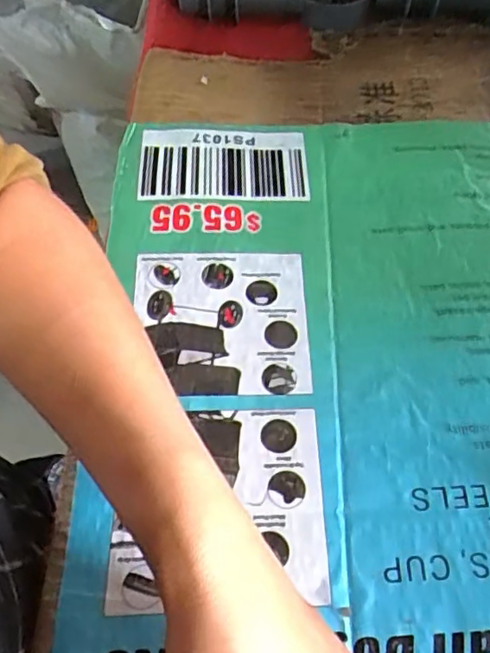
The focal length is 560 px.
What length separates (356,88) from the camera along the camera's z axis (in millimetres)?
451

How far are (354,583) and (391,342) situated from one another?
13.7cm

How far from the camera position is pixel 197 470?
0.20 metres

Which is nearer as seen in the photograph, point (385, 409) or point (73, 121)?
point (385, 409)

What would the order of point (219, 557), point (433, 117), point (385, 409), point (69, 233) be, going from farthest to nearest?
point (433, 117)
point (385, 409)
point (69, 233)
point (219, 557)

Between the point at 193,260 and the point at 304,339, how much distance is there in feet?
0.29

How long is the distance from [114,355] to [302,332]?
0.484ft

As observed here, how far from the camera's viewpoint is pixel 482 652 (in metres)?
0.24

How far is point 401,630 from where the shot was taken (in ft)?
0.82

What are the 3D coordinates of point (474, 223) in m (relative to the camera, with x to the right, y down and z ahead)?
(0.156, -0.070, 0.371)

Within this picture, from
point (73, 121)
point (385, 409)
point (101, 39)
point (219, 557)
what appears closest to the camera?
point (219, 557)

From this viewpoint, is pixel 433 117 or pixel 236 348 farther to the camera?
pixel 433 117

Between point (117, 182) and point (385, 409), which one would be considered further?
point (117, 182)

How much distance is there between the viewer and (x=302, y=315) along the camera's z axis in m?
0.34

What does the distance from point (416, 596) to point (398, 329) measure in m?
0.15

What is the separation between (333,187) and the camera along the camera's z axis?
0.40 meters

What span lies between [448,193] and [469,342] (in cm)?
11.9

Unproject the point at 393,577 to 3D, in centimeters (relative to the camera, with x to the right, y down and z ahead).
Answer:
(7.2, 12.2, 26.2)

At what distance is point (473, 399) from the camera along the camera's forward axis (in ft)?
0.99

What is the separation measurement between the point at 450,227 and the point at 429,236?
0.02 meters

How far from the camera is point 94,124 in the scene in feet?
3.52

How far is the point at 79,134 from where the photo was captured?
111.4 centimetres

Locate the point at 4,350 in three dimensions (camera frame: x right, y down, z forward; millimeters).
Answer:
(-96, 10, 229)
